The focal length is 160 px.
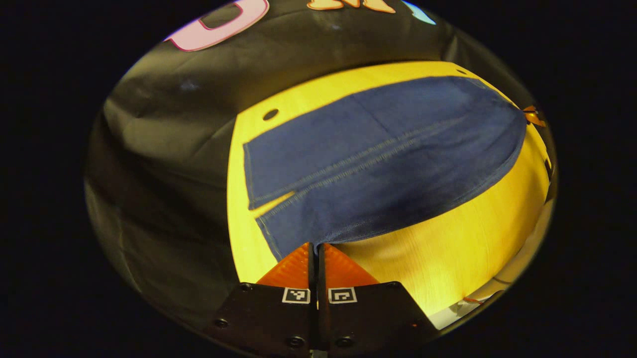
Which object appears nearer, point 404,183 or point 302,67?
point 404,183

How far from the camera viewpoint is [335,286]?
7.1cm

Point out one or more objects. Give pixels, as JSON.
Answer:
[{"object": "cuffs", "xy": [259, 199]}, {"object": "yellow table", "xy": [448, 248]}]

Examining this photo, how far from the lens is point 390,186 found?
0.168 meters

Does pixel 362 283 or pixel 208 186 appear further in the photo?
pixel 208 186

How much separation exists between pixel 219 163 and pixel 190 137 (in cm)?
17.8

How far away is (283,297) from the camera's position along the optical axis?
0.057 metres

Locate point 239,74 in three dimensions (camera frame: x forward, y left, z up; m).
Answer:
(0.297, 0.213, 0.328)

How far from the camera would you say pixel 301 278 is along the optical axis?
8.1cm

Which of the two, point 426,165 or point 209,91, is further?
point 209,91

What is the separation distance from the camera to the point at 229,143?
1.661 feet

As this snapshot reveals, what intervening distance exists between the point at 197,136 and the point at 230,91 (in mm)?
216

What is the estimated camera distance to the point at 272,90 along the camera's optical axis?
1.282 ft

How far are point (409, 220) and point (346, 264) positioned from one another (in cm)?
9.2

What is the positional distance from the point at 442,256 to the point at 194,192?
766 mm

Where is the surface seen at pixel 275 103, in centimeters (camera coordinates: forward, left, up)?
(36.9, 11.5, 23.8)

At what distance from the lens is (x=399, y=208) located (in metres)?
0.154

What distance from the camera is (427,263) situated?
11.7 centimetres
